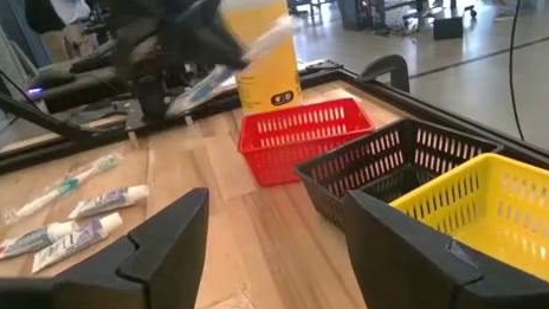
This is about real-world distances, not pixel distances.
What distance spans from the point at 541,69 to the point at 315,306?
10.512ft

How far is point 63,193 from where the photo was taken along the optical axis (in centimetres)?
53.8

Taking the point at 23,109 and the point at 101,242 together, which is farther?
the point at 23,109

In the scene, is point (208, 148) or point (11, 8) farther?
point (11, 8)

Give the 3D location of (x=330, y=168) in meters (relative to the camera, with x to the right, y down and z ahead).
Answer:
(0.057, 0.014, 0.400)

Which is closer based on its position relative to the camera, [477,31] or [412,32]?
[477,31]

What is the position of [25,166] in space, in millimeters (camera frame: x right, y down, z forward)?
(-450, 22, 663)

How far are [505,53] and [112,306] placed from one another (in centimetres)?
379.5

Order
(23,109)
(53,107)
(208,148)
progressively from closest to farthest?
(208,148), (23,109), (53,107)

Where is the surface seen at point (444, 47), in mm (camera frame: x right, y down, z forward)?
(1581, -999, 3660)

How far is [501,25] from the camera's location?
12.952 ft

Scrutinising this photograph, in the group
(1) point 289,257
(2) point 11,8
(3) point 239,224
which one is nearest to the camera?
(1) point 289,257

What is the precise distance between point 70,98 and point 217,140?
57.1 centimetres

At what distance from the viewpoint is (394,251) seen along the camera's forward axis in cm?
8.2

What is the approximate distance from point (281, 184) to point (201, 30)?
0.197m

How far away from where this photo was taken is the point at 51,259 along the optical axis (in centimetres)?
39.2

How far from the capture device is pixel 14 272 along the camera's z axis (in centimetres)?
39.4

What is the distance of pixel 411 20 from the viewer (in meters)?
4.597

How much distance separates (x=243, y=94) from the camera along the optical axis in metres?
0.642

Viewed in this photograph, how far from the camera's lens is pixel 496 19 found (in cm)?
415.5

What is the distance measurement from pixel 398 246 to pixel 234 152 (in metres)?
0.490

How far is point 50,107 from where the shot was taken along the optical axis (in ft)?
3.137

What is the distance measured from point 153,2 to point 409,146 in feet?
1.008
